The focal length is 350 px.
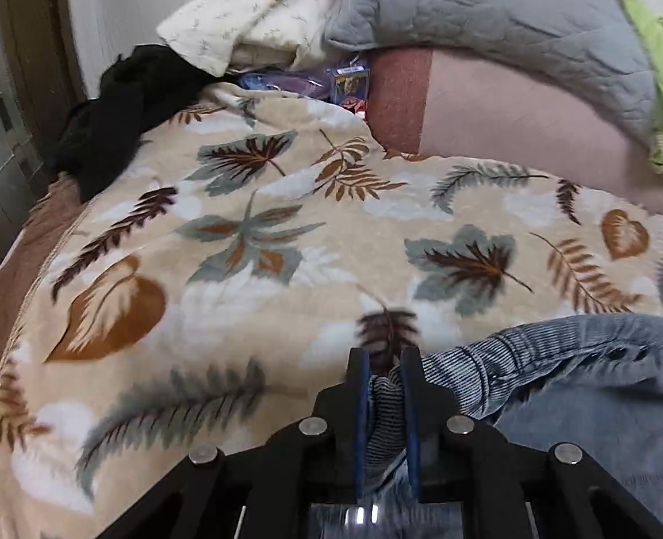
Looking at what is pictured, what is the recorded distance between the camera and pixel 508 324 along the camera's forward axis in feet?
1.11

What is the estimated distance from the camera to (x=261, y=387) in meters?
0.29

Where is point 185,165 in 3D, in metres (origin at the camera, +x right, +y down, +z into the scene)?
(-0.216, -0.148, 0.469)

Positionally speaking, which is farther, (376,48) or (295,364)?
(376,48)

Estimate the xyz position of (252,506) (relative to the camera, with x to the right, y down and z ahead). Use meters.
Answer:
(-0.017, 0.045, 0.055)

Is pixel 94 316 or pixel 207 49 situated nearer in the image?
pixel 94 316

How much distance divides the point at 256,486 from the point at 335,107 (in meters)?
0.56

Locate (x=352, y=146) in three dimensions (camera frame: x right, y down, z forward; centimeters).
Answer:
(2.9, -18.6, 51.3)

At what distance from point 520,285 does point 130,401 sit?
1.415ft

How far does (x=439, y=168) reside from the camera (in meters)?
0.51

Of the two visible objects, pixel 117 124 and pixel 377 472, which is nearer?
pixel 377 472

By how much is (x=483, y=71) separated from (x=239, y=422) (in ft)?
1.89

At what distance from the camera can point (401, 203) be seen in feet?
1.49

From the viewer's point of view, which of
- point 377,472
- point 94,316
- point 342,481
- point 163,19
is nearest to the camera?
point 342,481

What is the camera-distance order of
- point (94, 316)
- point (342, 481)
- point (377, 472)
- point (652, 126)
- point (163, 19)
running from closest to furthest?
point (342, 481) → point (377, 472) → point (94, 316) → point (652, 126) → point (163, 19)

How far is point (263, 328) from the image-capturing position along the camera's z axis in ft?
1.06

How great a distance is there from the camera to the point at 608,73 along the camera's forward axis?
1.208 ft

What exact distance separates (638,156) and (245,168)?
68.5 cm

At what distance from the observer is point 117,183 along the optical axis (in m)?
0.45

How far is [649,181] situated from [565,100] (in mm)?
255

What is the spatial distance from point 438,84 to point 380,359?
43.0 cm

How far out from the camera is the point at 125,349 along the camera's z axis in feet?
0.96

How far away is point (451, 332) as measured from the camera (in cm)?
33.2
